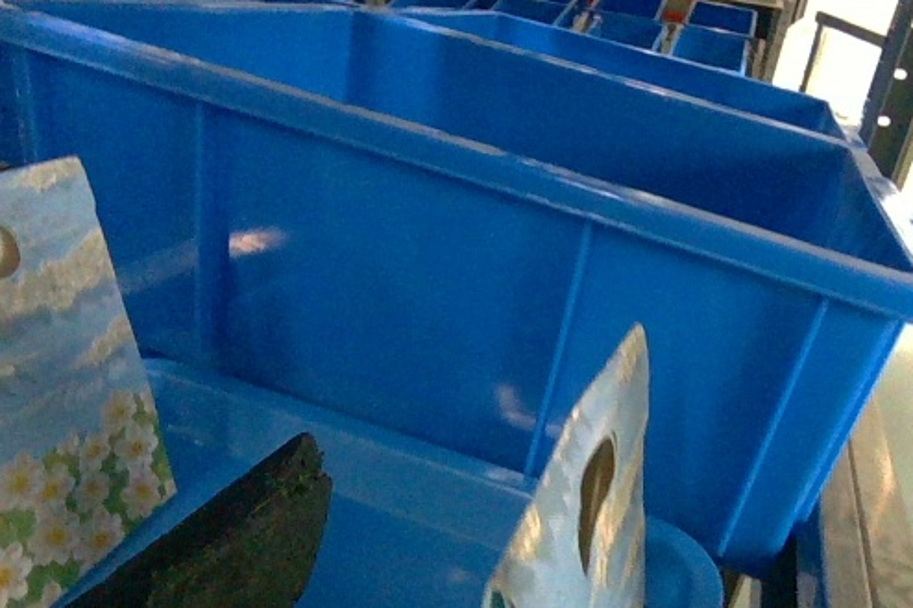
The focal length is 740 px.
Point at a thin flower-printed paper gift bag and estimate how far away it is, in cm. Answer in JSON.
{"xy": [65, 466], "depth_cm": 27.5}
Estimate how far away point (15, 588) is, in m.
0.258
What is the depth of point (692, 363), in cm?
31.7
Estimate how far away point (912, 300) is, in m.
0.280
